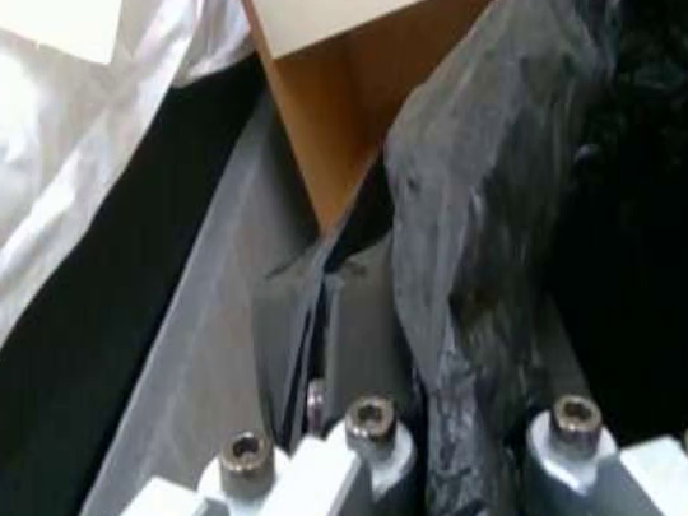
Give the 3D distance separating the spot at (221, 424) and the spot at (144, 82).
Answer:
25.6 centimeters
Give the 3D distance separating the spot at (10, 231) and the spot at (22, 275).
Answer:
2.4 centimeters
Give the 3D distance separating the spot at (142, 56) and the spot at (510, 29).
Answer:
49.5 centimeters
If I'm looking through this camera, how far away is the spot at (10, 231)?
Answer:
41.5 centimeters
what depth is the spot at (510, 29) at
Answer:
12.4 centimeters
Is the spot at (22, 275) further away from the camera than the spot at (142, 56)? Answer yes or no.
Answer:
no
